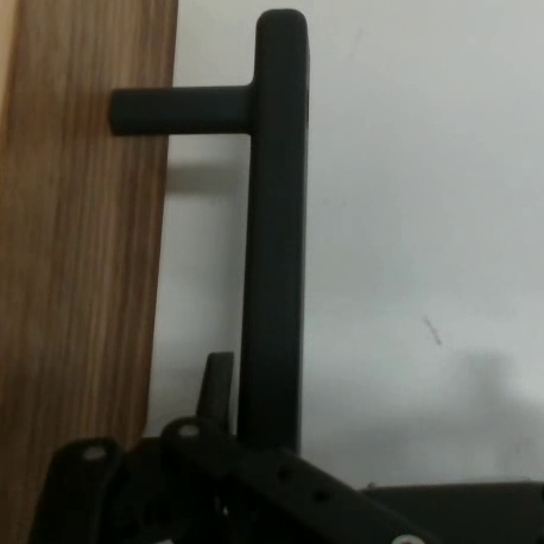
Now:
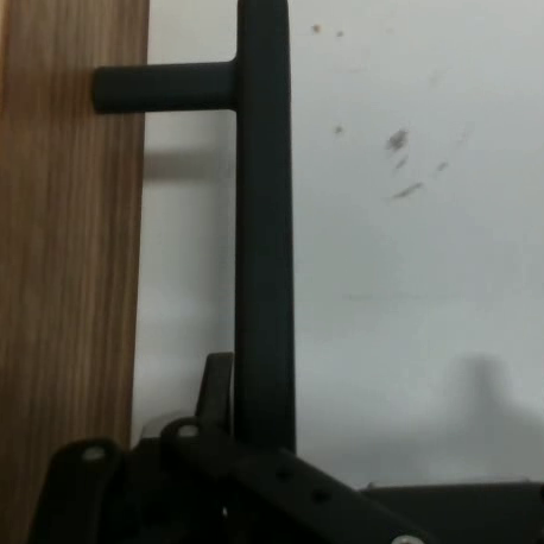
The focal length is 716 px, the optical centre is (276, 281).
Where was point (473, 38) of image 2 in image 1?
out of view
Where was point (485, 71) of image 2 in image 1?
out of view
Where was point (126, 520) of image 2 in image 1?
moved
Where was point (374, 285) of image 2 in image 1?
out of view
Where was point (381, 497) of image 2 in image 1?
on the gripper
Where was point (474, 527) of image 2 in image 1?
on the gripper
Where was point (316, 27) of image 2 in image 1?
out of view
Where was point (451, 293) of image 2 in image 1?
out of view
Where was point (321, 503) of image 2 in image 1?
on the gripper
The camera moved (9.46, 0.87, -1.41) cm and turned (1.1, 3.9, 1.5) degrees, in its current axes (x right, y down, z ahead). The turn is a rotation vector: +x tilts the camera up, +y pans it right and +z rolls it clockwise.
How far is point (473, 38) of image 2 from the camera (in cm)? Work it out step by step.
Same point in image 1: out of view, so can't triangulate
Depth ~ 26.7 cm
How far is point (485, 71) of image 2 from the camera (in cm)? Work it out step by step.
Same point in image 1: out of view, so can't triangulate
Depth ~ 26.3 cm
